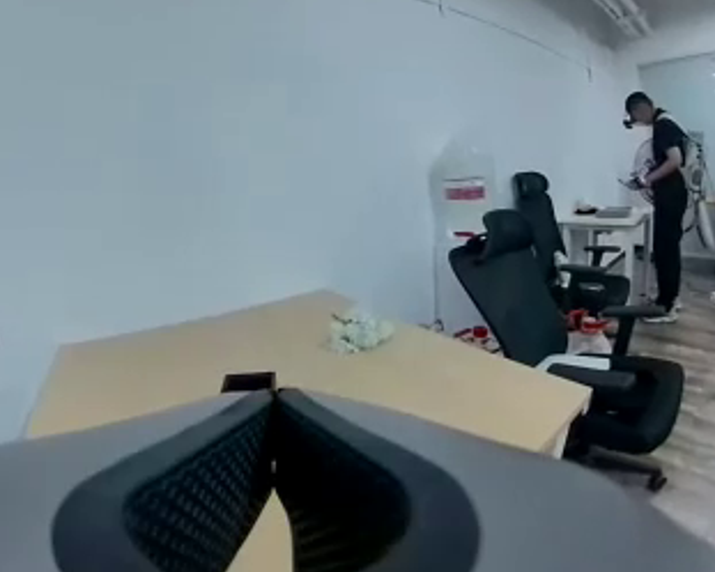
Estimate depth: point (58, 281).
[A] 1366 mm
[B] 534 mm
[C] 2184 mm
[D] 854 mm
D
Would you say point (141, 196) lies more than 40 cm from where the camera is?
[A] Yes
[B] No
A
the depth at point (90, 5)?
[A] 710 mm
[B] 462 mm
A
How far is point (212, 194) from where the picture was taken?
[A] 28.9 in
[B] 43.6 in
B
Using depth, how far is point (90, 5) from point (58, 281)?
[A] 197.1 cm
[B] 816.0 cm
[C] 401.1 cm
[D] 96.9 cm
D
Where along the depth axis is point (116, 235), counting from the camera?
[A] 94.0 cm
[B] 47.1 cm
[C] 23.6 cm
A
